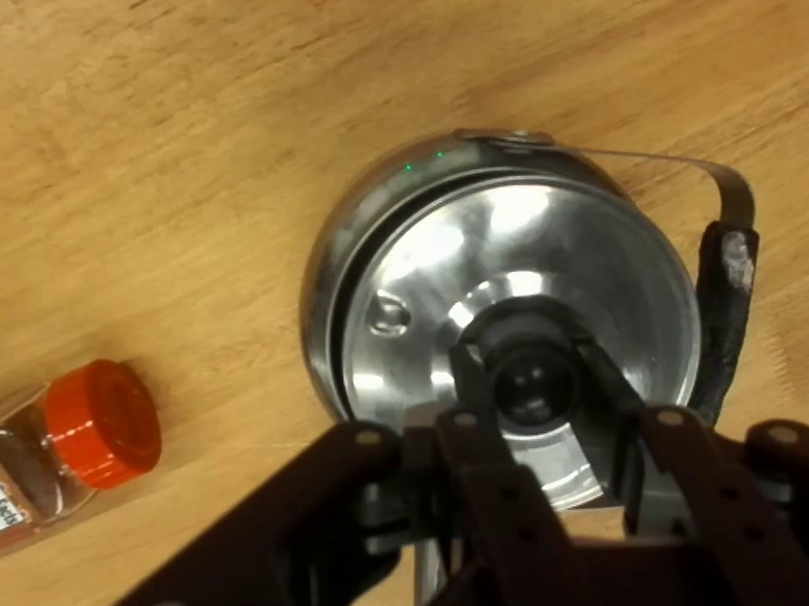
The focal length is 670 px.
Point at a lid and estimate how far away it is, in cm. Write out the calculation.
Location: (97, 403)
Edge pixels: (78, 368), (128, 479)
Size in pixels = sqrt((128 - 78)^2 + (479 - 368)^2) = 122 px
Real size ≈ 4.1 cm
Distance = focal length * real size / size in pixels = 670 * 4.1 / 122 = 22.5 cm
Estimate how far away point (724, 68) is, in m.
0.239
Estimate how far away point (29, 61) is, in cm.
21.9
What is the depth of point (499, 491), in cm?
9.7
